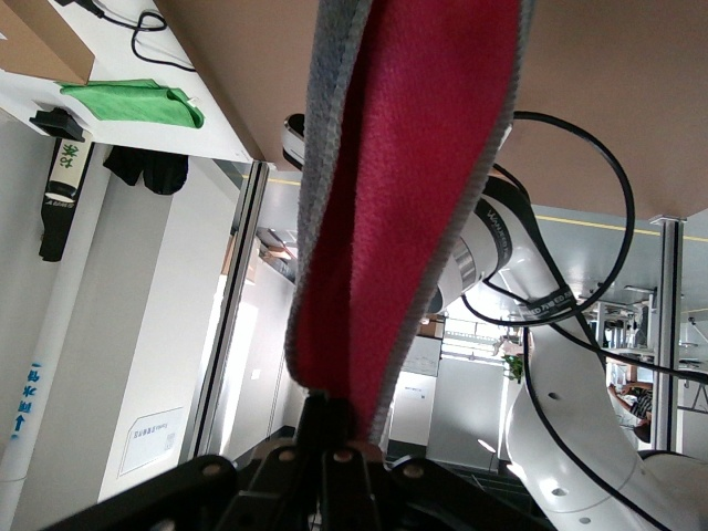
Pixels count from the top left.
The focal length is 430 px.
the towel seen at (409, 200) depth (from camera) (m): 0.15
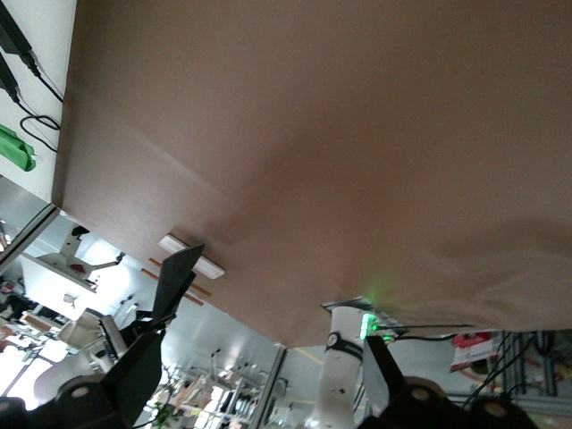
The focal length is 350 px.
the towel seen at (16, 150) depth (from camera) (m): 1.05
